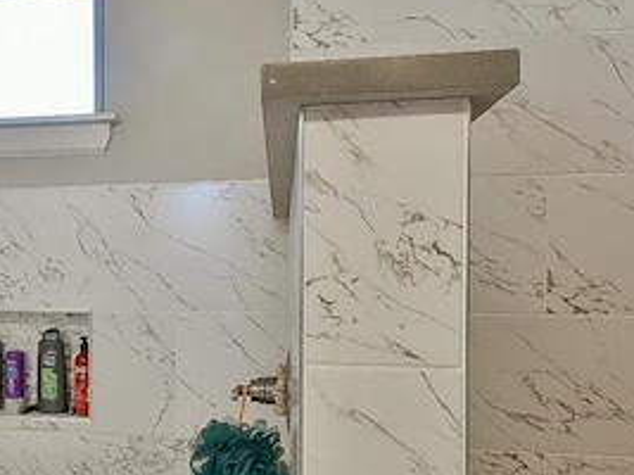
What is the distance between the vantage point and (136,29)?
1785 mm

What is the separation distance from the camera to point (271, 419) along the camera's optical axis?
1.83m

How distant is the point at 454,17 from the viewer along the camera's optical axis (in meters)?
1.66

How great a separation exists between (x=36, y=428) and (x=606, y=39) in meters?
1.50

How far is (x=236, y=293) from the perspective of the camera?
1.75 metres

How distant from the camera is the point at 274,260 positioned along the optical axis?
5.74 feet

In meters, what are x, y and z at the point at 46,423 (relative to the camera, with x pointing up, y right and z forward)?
(-0.46, -0.66, 1.73)

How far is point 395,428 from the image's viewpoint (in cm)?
79

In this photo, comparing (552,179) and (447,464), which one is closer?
(447,464)

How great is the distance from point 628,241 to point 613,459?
0.43 meters

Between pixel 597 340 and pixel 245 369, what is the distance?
28.2 inches

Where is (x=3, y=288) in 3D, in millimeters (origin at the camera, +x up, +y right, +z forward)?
(-125, -775, 1748)

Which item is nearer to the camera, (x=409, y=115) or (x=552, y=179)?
(x=409, y=115)

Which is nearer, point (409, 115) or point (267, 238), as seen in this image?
point (409, 115)

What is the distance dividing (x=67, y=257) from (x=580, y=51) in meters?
1.19

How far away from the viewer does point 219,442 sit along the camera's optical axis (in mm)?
1280

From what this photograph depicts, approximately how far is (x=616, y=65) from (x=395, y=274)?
107cm

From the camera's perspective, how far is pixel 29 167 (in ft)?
5.81

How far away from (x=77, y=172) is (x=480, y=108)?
1191 millimetres

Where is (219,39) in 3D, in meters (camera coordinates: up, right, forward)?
(0.47, -0.24, 1.78)

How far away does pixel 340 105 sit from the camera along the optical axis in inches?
31.4
